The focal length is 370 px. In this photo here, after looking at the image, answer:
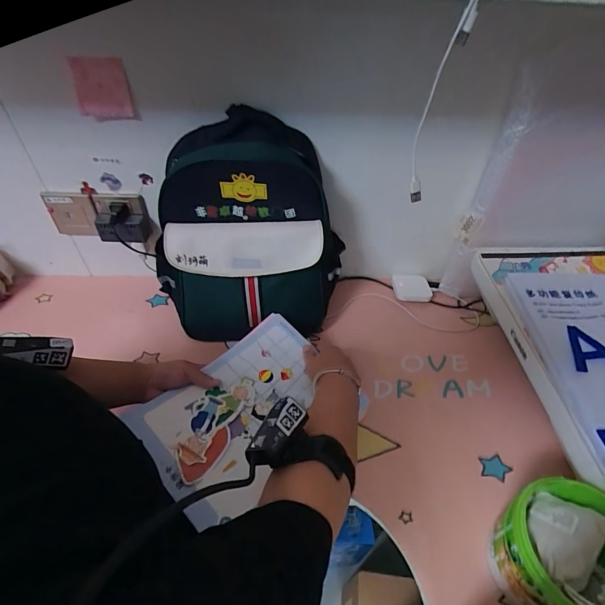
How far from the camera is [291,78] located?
0.76m

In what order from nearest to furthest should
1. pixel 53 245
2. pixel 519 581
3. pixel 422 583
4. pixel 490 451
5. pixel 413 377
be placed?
pixel 519 581
pixel 422 583
pixel 490 451
pixel 413 377
pixel 53 245

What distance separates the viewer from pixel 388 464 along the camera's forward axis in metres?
0.55

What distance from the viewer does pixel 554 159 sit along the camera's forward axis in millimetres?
603

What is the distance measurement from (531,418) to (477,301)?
26.1 cm

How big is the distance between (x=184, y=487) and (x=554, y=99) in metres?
0.72

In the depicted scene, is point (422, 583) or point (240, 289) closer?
point (422, 583)

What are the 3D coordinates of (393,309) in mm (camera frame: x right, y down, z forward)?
(188, 15, 757)

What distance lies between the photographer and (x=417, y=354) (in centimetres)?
67.9

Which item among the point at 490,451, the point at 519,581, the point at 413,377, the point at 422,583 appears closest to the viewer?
the point at 519,581

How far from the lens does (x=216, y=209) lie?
56.8cm

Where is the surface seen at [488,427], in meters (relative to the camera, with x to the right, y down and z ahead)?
(0.304, 0.205, 0.597)

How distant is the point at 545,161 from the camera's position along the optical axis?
0.60 metres

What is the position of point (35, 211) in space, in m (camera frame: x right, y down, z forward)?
(-0.498, -0.170, 0.682)

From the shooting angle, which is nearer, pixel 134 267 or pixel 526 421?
pixel 526 421

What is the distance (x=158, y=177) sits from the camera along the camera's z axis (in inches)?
25.27

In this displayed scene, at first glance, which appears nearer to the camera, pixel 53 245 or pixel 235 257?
pixel 235 257

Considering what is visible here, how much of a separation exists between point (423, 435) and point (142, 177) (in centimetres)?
64.5

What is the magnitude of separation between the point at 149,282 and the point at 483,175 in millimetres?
669

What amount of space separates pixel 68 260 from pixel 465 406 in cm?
82.8

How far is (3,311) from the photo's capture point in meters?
0.75

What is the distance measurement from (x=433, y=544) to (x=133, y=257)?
70.9 centimetres

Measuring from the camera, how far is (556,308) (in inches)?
21.16
